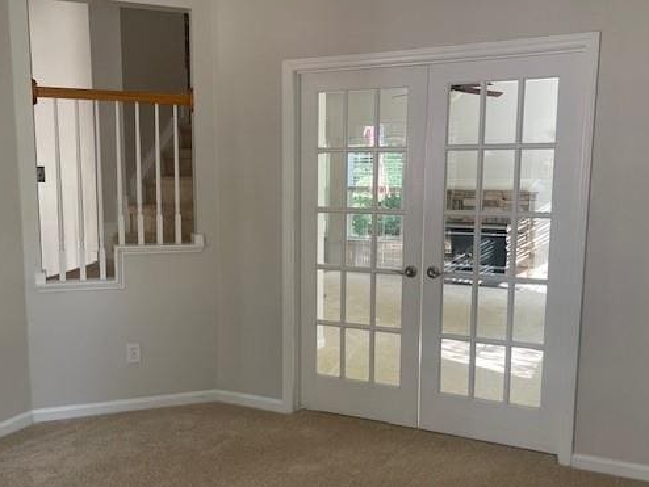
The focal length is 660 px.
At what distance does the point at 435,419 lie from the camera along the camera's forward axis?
3.53 m

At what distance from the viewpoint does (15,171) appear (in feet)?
11.4

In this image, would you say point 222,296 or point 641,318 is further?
point 222,296

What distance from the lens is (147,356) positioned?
3.87 metres

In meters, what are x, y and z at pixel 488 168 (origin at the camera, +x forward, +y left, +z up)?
(3.27, -0.81, 0.37)

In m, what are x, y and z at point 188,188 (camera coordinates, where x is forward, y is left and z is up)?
(4.16, 0.86, 0.35)

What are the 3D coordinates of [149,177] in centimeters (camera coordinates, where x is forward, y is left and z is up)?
(457, 122, 46)

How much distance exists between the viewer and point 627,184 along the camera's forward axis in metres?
2.94

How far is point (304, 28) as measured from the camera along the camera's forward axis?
361cm

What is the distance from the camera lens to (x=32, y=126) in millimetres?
3508

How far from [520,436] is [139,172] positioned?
2.50 meters

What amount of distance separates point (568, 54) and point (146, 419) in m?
2.92

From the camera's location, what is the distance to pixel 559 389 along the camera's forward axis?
3.20 metres

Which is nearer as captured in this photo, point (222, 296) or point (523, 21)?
point (523, 21)

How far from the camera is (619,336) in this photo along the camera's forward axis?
3.01m

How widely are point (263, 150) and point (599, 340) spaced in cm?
204

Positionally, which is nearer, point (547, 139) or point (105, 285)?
point (547, 139)

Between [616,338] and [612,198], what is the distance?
25.2 inches

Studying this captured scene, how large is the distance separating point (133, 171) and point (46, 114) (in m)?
0.76

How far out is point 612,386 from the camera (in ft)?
9.99

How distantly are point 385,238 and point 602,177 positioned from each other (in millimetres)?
1126
